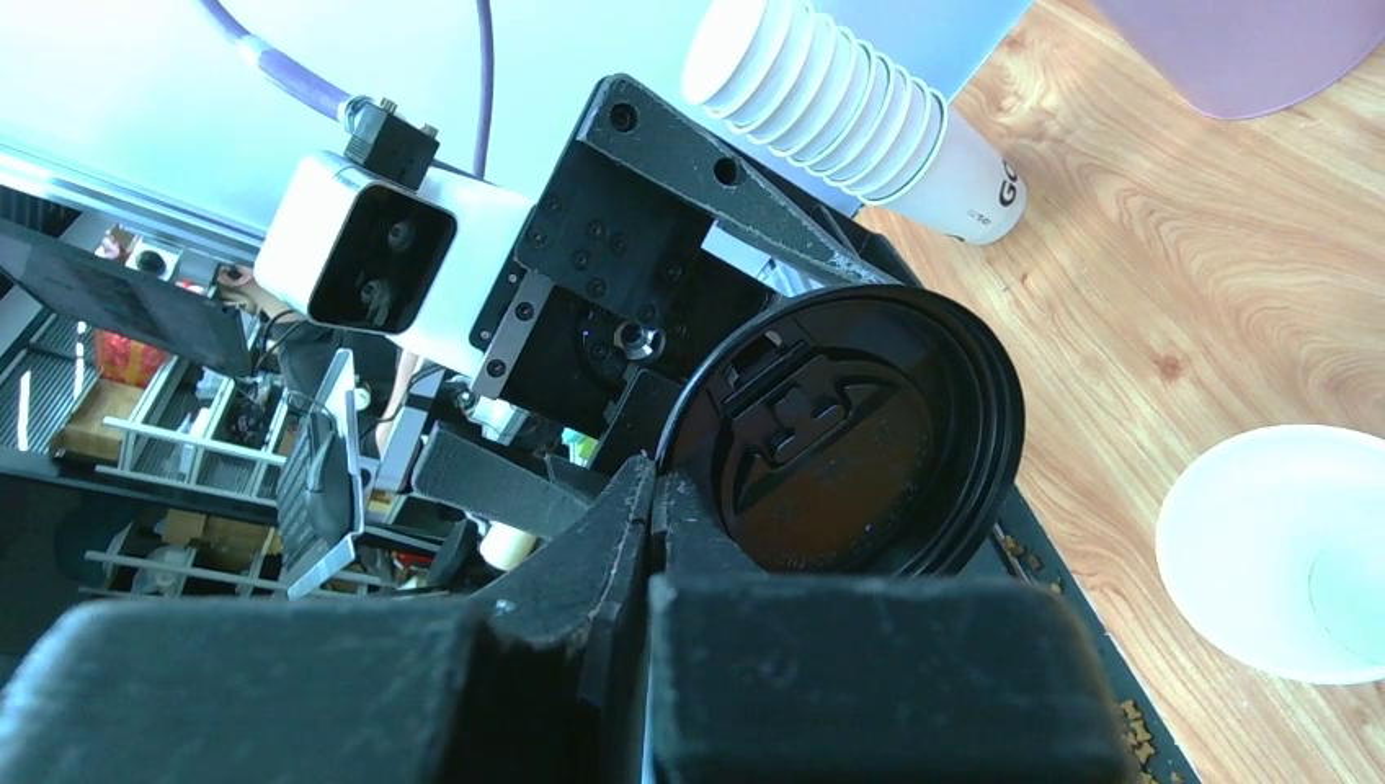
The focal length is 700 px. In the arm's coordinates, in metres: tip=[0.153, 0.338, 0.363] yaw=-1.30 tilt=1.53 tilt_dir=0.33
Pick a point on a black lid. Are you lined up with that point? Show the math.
Black lid: pixel (843, 432)
Where the gripper would land if lowered straight down: (785, 515)
Gap right in the picture: about 0.018 m
Gap up in the picture: about 0.015 m
Picture right, in the arm's axes = (cos(yaw), sin(yaw)) = (cos(-1.30), sin(-1.30)) = (0.267, -0.964)
Picture up, in the arm's axes = (-sin(yaw), cos(yaw)) = (0.964, 0.267)
Move = gap right * picture right + gap up * picture up = 0.018 * (0.267, -0.964) + 0.015 * (0.964, 0.267) = (0.019, -0.013) m
Target = tip + move = (0.153, 0.338) + (0.019, -0.013) = (0.172, 0.325) m
Length of the move = sqrt(0.019^2 + (-0.013)^2) = 0.023 m
Lined up (within 0.02 m)? 0.023 >= 0.02, so no
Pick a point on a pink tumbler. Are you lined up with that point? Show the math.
Pink tumbler: pixel (1248, 56)
Where the gripper would land if lowered straight down: (785, 515)
Gap right in the picture: about 0.118 m
Gap up in the picture: about 0.287 m
Picture right, in the arm's axes = (cos(yaw), sin(yaw)) = (cos(-1.30), sin(-1.30)) = (0.267, -0.964)
Picture up, in the arm's axes = (-sin(yaw), cos(yaw)) = (0.964, 0.267)
Move = gap right * picture right + gap up * picture up = 0.118 * (0.267, -0.964) + 0.287 * (0.964, 0.267) = (0.308, -0.037) m
Target = tip + move = (0.153, 0.338) + (0.308, -0.037) = (0.461, 0.301) m
Length of the move = sqrt(0.308^2 + (-0.037)^2) = 0.310 m
Lined up (within 0.02 m)? 0.310 >= 0.02, so no
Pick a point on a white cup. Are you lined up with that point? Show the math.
White cup: pixel (1271, 515)
Where the gripper would land if lowered straight down: (785, 515)
Gap right in the picture: about 0.031 m
Gap up in the picture: about 0.055 m
Picture right, in the arm's axes = (cos(yaw), sin(yaw)) = (cos(-1.30), sin(-1.30)) = (0.267, -0.964)
Picture up, in the arm's axes = (-sin(yaw), cos(yaw)) = (0.964, 0.267)
Move = gap right * picture right + gap up * picture up = 0.031 * (0.267, -0.964) + 0.055 * (0.964, 0.267) = (0.061, -0.015) m
Target = tip + move = (0.153, 0.338) + (0.061, -0.015) = (0.214, 0.323) m
Length of the move = sqrt(0.061^2 + (-0.015)^2) = 0.063 m
Lined up (within 0.02 m)? 0.063 >= 0.02, so no
